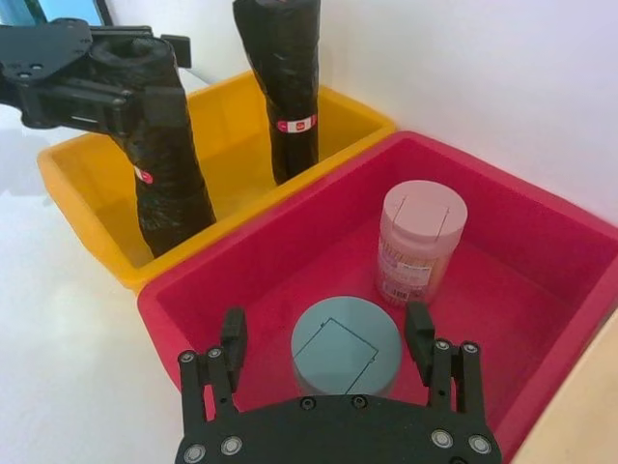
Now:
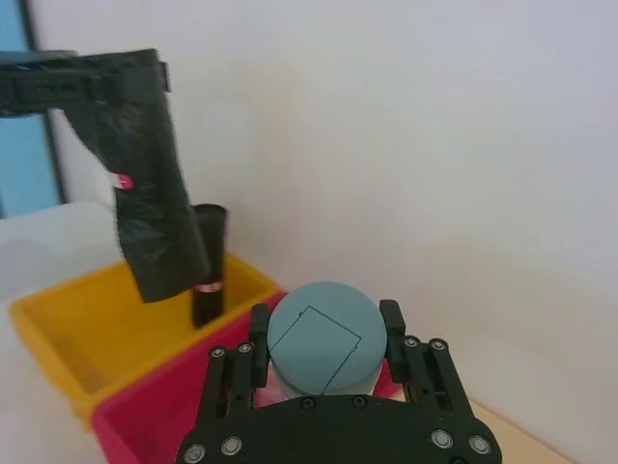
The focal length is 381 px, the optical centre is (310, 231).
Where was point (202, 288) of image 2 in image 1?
[287, 127]
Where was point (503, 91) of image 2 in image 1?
out of view
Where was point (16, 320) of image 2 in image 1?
[45, 173]
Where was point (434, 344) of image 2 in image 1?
on the gripper
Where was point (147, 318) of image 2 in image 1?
[218, 178]
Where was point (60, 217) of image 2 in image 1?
hidden
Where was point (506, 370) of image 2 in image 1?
out of view
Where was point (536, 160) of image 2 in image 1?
out of view
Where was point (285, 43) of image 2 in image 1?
out of view
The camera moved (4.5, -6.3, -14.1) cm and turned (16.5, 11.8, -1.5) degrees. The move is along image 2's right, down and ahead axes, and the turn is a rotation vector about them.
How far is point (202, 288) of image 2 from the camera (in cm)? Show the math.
Same point in image 1: (287, 127)
Lens distortion: small
Without the rotation = (287, 127) rotated by (-16.5, -11.8, 1.5) degrees = (209, 236)
Parallax in y = 236 - 288 = -52 px
Pixels from centre = 236 - 231 = 5 px
Depth = (focal length · move down - pixels from centre · move ahead) / parallax = (381 · (-6.3) - 5 · (-14.1)) / (-52) = (-2400.3 - (-70.5)) / (-52) = -2329.8 / (-52) = 44.8 cm
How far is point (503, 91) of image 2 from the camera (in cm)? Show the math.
Same point in image 1: out of view, so can't triangulate
Depth ≈ 26.7 cm
